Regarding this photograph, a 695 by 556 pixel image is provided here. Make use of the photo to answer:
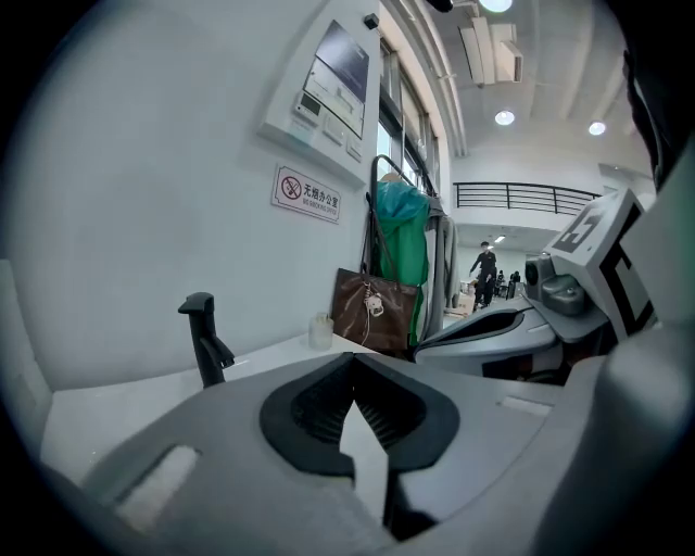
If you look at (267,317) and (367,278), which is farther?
(367,278)

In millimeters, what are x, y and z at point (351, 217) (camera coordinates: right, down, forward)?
(8, -217, 592)

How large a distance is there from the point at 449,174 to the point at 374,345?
4458mm

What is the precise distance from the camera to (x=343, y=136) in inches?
17.43

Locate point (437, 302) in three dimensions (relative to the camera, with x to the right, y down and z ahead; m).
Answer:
(0.382, 0.116, 0.659)

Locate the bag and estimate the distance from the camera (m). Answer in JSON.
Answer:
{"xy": [376, 310], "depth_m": 0.551}

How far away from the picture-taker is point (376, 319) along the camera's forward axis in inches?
21.94

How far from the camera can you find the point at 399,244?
71.8 cm

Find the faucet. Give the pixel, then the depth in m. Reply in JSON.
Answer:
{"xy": [203, 338], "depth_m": 0.183}

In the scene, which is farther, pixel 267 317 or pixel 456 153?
pixel 456 153

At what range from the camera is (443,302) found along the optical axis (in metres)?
0.667

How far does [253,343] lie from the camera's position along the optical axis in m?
0.353

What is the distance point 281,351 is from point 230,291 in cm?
18.5

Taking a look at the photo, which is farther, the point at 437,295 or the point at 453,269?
the point at 453,269

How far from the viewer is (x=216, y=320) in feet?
0.928

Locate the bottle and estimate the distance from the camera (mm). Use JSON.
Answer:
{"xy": [320, 330], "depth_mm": 401}

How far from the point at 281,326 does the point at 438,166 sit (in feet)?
15.401

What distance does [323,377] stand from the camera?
0.075 metres

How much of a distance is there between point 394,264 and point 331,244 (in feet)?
1.062

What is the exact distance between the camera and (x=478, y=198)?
3672 millimetres
